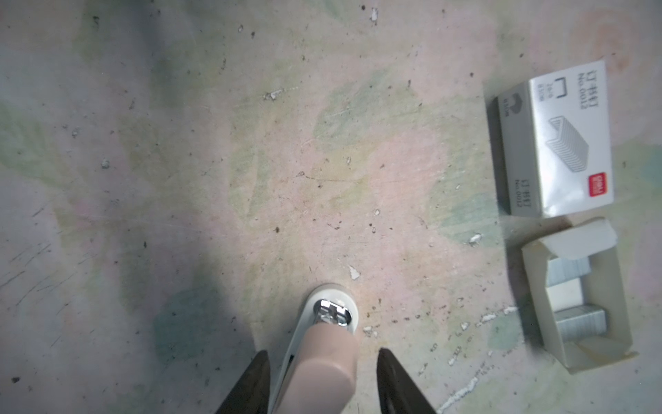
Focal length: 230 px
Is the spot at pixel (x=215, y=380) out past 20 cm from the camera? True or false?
false

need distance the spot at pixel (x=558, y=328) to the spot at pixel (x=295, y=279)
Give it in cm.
13 cm

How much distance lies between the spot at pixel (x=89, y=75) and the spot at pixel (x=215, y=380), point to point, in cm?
16 cm

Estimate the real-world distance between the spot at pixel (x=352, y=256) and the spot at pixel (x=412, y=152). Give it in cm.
6 cm

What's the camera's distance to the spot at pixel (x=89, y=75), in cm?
11 cm

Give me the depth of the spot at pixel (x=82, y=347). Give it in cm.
13 cm

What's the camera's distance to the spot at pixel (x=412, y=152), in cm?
11 cm

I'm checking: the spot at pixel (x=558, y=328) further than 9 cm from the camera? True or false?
true

